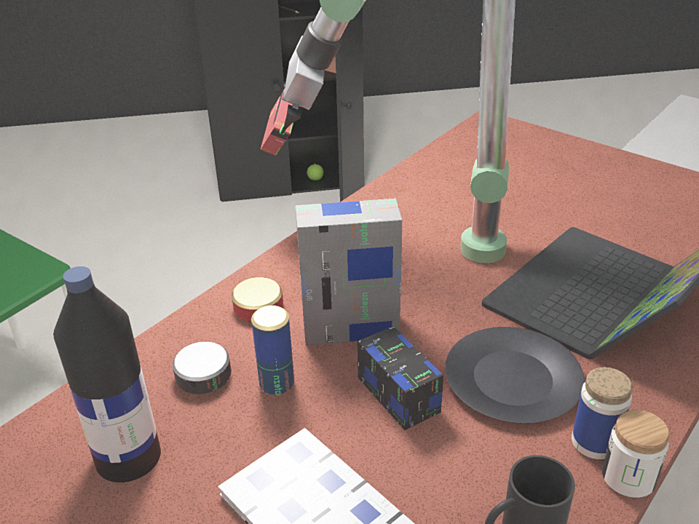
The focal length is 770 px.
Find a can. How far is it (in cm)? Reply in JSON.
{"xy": [273, 349], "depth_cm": 108.6}
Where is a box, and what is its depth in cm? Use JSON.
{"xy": [349, 268], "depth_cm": 115.2}
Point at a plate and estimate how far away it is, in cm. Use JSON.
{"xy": [514, 374], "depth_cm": 116.4}
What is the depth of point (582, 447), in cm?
103.0
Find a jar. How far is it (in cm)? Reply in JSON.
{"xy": [600, 410], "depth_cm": 97.9}
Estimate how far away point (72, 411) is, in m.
1.13
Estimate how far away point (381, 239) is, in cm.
112.8
